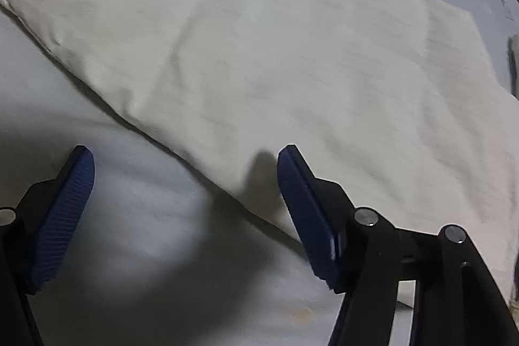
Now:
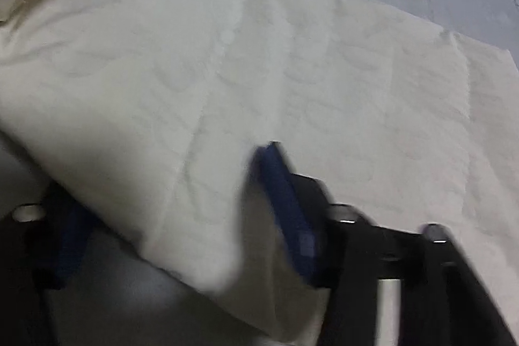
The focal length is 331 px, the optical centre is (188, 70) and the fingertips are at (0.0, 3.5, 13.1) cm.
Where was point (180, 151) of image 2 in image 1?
[170, 40]
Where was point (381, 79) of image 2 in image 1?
[345, 15]
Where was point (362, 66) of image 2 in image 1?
[329, 4]
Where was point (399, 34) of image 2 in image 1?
out of view
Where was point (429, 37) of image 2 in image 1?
out of view
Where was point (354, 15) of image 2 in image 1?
out of view
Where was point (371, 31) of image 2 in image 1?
out of view
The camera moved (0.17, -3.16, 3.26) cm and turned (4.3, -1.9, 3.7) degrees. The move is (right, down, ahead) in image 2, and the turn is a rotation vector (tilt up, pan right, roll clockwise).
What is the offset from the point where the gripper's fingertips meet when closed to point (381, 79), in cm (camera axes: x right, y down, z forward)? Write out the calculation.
Same point in image 1: (345, 15)
Lens distortion: too large to triangulate
Depth ≈ 13.6 cm
Right of the camera ≈ 9.0 cm
Down from the camera ≈ 0.4 cm
From the fingertips = (right, down, depth) − fingertips = (9.0, 0.4, 13.6) − (0.0, 3.5, 13.1) = (9.0, -3.1, 0.5) cm
Would the fingertips close on that exact spot? no
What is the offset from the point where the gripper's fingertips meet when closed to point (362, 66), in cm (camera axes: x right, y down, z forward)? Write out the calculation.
Same point in image 1: (329, 4)
Lens distortion: too large to triangulate
Depth ≈ 14.0 cm
Right of the camera ≈ 8.2 cm
Down from the camera ≈ -0.2 cm
From the fingertips = (right, down, depth) − fingertips = (8.2, -0.2, 14.0) − (0.0, 3.5, 13.1) = (8.2, -3.7, 0.9) cm
Would the fingertips close on that exact spot? no
